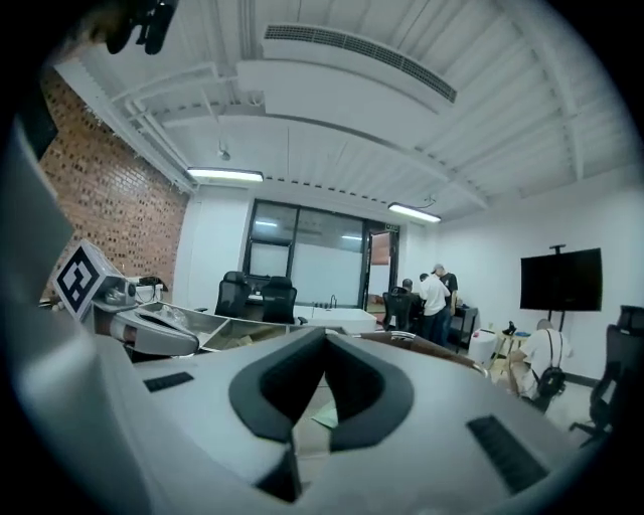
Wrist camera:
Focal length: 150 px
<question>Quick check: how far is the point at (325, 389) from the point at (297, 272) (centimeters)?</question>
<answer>I get 287 cm.</answer>
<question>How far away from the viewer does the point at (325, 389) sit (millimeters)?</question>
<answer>Maybe 296 mm.</answer>
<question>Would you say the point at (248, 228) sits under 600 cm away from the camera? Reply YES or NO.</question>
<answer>YES.</answer>
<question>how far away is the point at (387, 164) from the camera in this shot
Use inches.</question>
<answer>Close to 75 in.</answer>
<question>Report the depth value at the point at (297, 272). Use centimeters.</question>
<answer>311 cm.</answer>
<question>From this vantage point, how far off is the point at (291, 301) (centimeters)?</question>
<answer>About 210 cm.</answer>
